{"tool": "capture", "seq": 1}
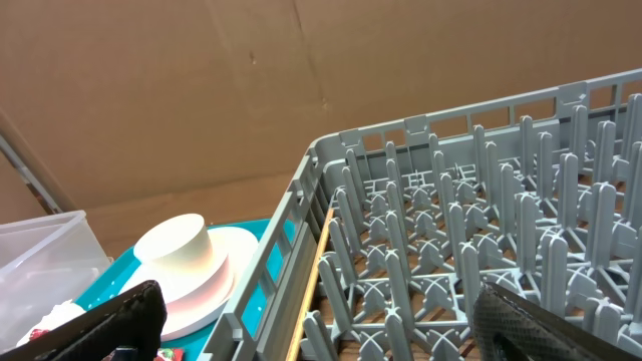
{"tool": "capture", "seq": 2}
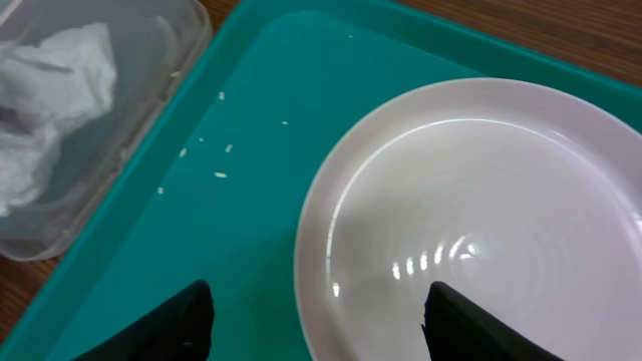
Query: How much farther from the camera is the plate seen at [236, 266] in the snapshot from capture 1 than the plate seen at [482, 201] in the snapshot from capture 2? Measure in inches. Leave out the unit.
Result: 8.6
